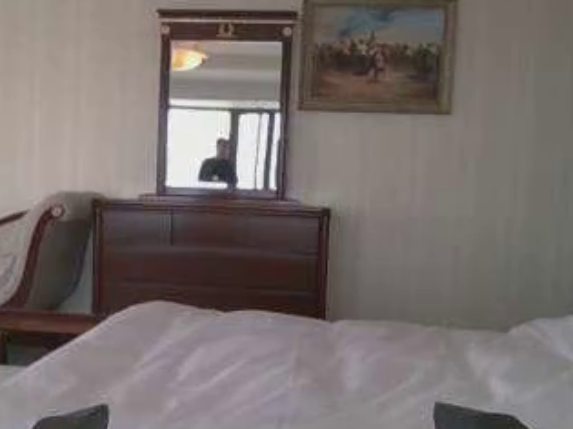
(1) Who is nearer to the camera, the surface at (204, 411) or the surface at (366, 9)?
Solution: Looks like the surface at (204, 411).
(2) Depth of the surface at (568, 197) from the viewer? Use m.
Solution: Roughly 3.85 m from the viewpoint.
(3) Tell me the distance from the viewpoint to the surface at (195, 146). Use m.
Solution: 3.84 m.
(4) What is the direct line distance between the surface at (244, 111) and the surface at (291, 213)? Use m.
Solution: I get 0.73 m.
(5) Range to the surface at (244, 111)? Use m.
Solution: The camera is 3.83 m from the surface at (244, 111).
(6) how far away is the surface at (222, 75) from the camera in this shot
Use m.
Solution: Roughly 3.82 m.
